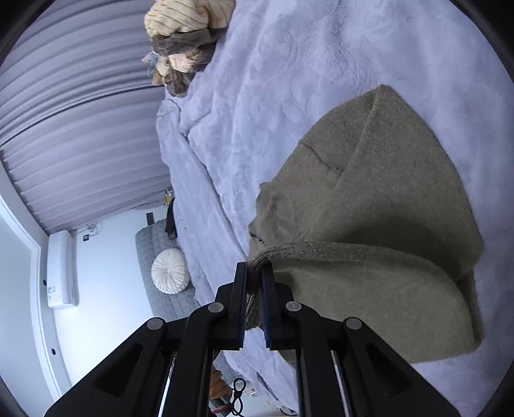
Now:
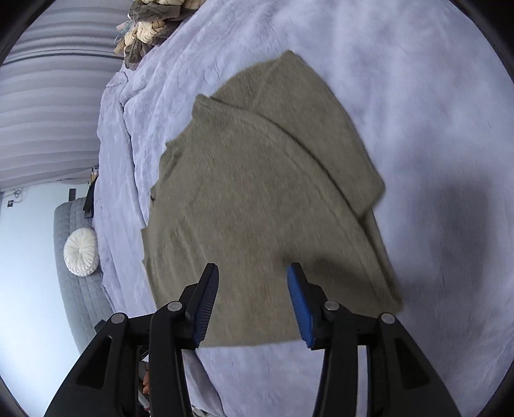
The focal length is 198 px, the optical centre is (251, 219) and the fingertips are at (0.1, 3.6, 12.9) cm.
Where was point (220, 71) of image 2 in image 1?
[302, 107]
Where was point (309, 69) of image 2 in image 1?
[411, 112]
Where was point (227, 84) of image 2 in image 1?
[317, 126]
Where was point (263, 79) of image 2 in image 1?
[363, 124]
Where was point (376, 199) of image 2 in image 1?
[476, 262]
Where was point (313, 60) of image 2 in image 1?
[408, 95]
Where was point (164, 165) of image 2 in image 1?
[262, 206]
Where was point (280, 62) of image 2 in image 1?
[378, 103]
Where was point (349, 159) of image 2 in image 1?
[459, 224]
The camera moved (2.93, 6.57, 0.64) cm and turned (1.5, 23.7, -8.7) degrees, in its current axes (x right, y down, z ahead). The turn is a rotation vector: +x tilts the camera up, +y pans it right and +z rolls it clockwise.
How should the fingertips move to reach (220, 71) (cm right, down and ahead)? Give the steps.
In image 1: (302, 107)
Lens distortion: too large to triangulate
Depth by eye ≈ 17.6 cm
Right of the camera ≈ -3.6 cm
Down from the camera ≈ -16.8 cm
From the fingertips = (right, down, depth) - fingertips = (-3.6, -16.8, 17.6) - (0.1, 3.6, 12.9) = (-3.7, -20.4, 4.7) cm
Between the fingers? no
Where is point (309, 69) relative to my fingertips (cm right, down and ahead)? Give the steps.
In image 1: (411, 112)
Lens distortion: too large to triangulate
Depth by eye ≈ 11.7 cm
Right of the camera ≈ 4.5 cm
Down from the camera ≈ -11.8 cm
From the fingertips = (right, down, depth) - fingertips = (4.5, -11.8, 11.7) - (0.1, 3.6, 12.9) = (4.4, -15.4, -1.2) cm
Between the fingers? no
